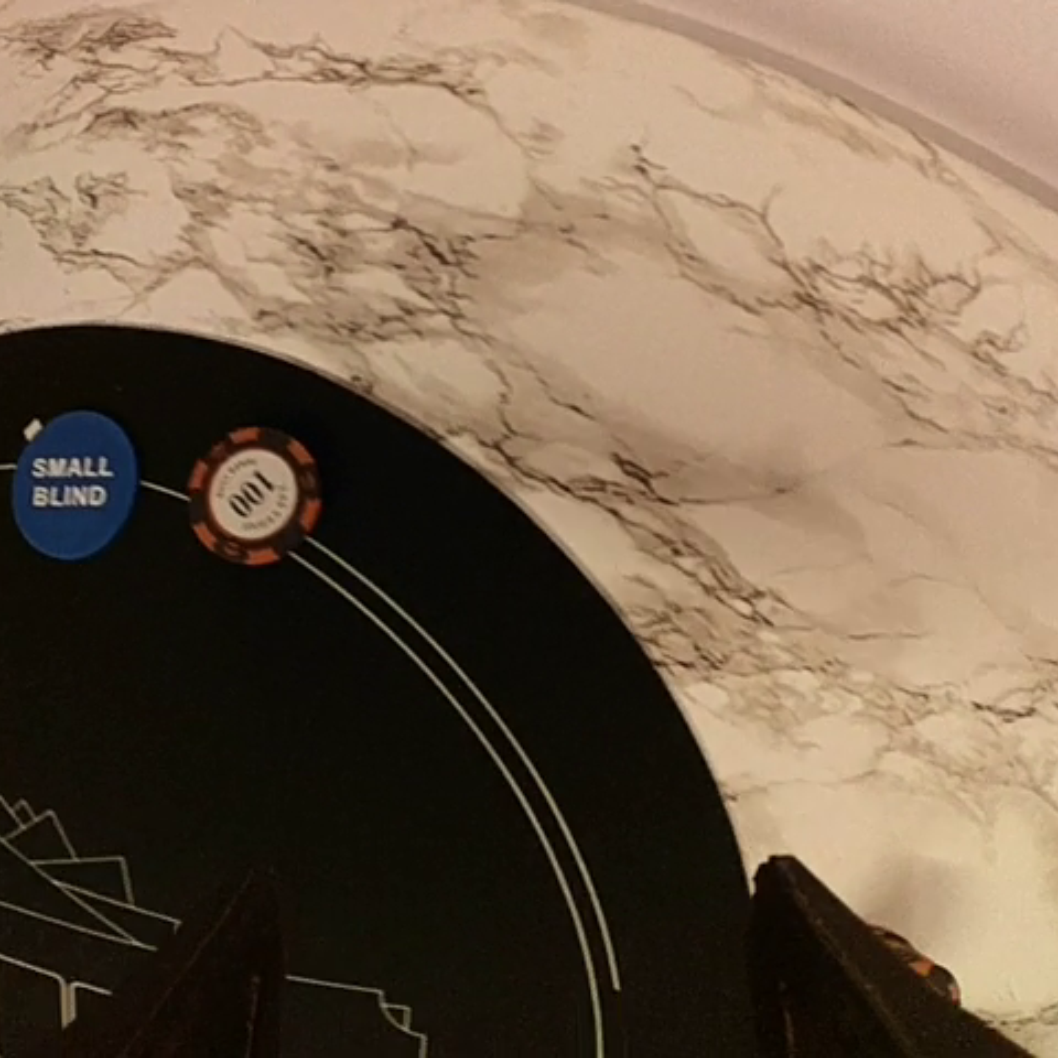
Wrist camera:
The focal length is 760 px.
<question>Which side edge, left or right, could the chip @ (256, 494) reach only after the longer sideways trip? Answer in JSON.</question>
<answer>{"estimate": "right"}</answer>
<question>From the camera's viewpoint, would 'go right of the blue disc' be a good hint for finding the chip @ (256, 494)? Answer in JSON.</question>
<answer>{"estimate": "yes"}</answer>
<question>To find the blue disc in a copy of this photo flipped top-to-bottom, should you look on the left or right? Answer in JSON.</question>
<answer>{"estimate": "left"}</answer>
